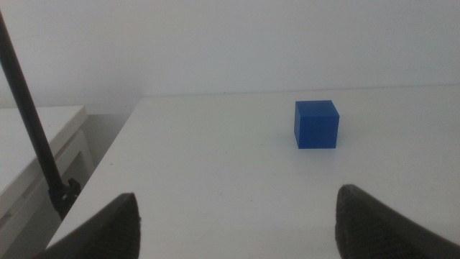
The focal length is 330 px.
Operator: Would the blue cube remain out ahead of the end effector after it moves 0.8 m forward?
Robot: no
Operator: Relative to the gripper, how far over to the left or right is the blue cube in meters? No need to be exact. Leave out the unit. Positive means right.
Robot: 0.11
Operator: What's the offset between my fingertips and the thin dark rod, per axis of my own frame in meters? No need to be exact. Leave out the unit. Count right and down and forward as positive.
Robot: [-0.27, -0.01, 0.29]
